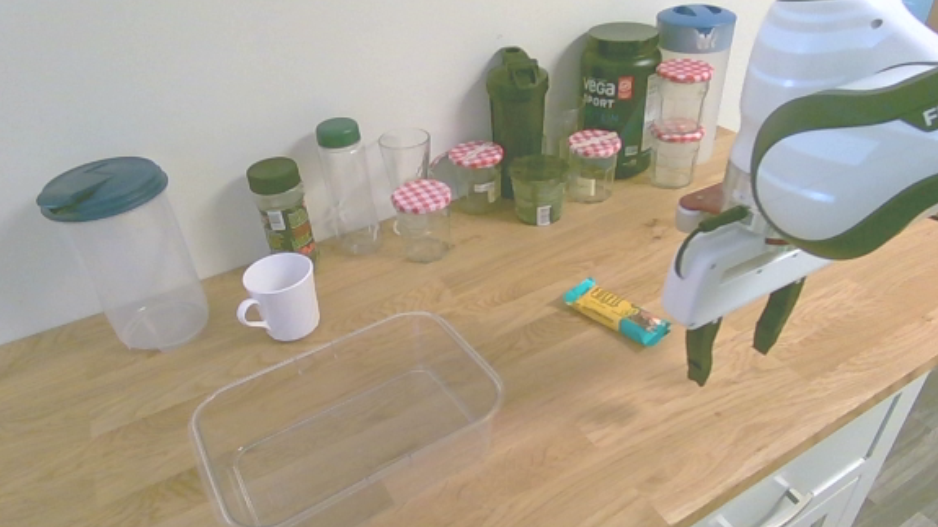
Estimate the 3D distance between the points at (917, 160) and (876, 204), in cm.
3.0
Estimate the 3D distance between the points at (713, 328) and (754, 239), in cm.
9.4
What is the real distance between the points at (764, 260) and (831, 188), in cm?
19.8
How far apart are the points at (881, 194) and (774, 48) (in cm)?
15.8
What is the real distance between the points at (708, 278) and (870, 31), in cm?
19.8
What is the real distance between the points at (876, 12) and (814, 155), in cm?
13.3
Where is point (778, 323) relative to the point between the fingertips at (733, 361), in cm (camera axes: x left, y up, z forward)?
-3.8, 3.9, -1.7
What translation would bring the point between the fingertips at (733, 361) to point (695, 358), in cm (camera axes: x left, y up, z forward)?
4.9, 0.7, -3.1
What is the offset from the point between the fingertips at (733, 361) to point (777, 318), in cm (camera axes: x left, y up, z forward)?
-3.6, 4.4, -1.7
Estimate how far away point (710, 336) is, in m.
0.575
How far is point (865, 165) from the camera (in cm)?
34.2
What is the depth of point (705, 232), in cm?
50.1
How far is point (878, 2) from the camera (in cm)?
41.1
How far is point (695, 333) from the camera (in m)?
0.592
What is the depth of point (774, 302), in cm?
62.4
